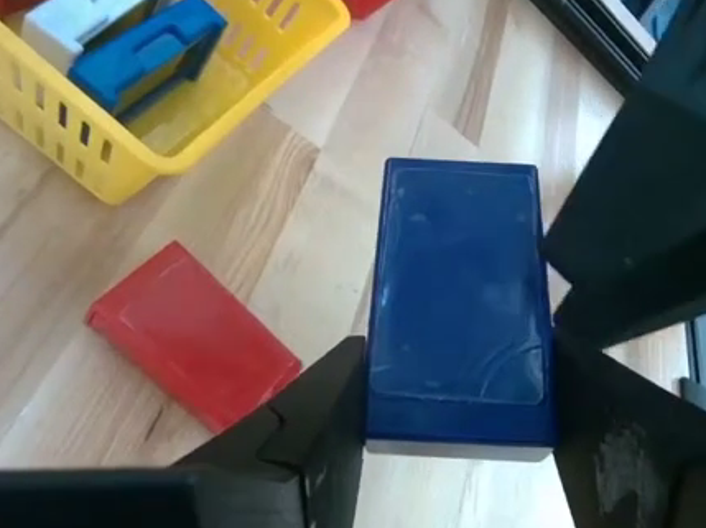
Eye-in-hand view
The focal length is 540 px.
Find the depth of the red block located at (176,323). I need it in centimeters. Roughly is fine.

17 centimeters

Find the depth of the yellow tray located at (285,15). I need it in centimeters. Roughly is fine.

21 centimeters

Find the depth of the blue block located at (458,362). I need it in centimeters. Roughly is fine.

10 centimeters

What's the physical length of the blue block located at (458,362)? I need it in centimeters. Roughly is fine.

6 centimeters

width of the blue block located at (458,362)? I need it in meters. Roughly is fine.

0.03 meters

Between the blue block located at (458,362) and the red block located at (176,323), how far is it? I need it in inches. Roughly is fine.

4 inches

